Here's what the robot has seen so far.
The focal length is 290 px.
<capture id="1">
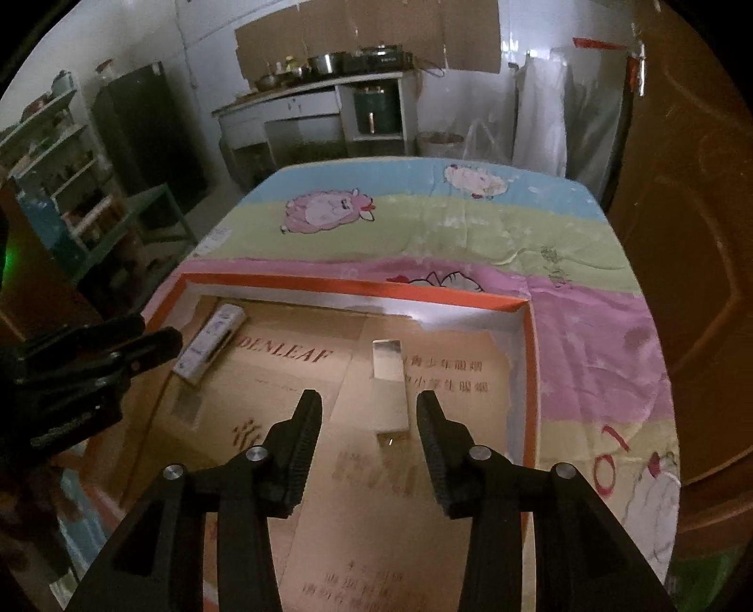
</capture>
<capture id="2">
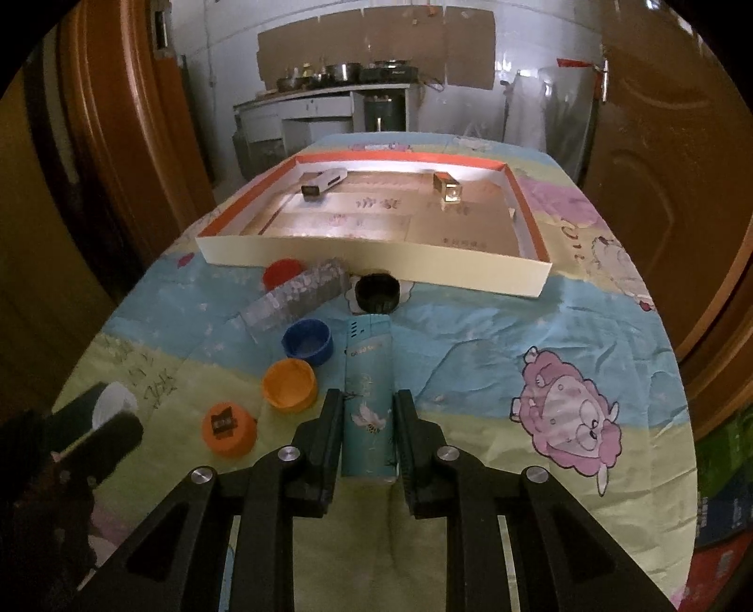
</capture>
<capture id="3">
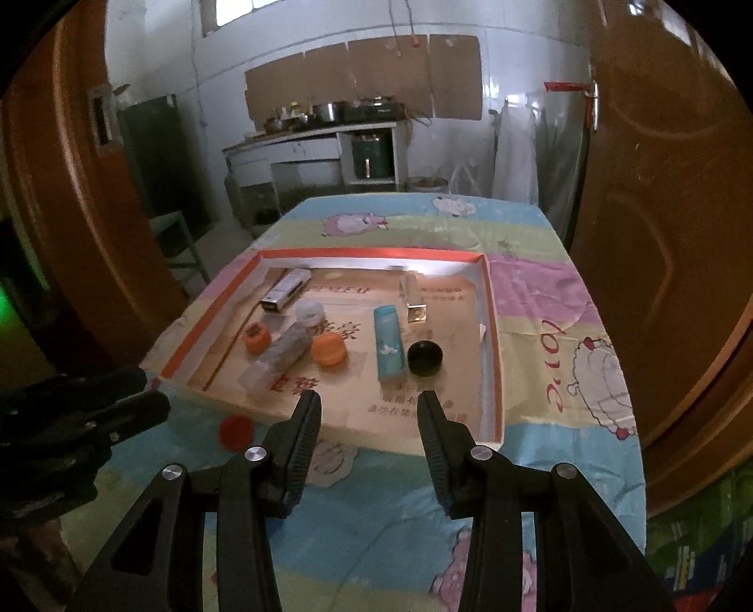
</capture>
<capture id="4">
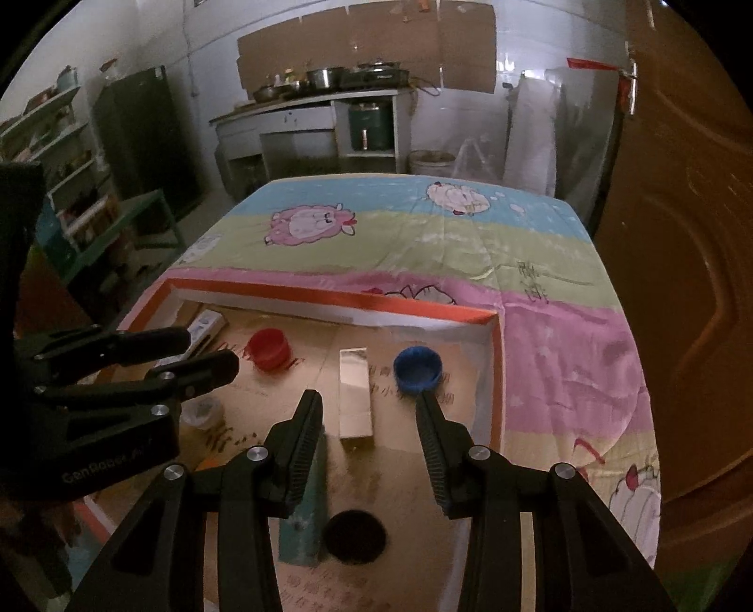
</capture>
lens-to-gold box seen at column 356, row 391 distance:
16.0 cm
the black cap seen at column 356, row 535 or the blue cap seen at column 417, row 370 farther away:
The blue cap
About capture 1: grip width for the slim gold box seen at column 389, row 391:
1.9 cm
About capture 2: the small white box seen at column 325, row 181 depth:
32.2 cm
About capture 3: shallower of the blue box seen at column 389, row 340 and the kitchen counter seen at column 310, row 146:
The blue box
